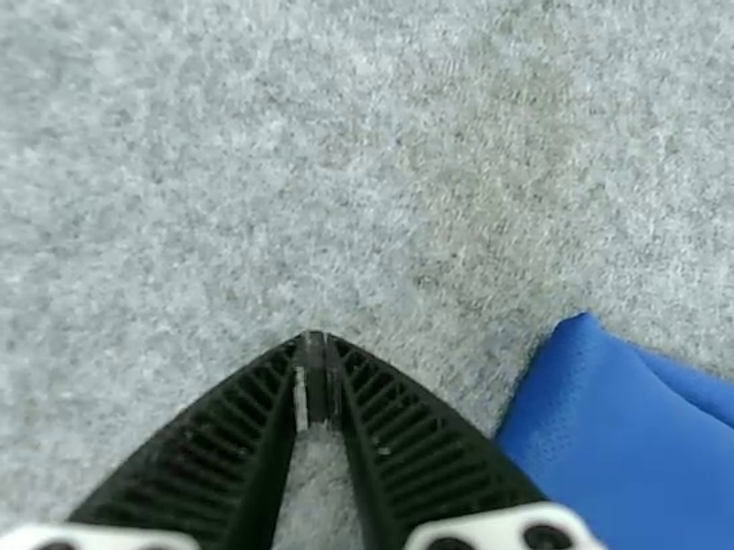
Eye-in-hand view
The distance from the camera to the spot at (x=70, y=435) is 110mm.
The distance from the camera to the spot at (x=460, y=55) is 137mm.
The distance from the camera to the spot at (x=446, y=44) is 135mm.
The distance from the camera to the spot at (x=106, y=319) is 112mm.
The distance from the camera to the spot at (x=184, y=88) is 115mm.
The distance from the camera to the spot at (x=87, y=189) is 110mm.
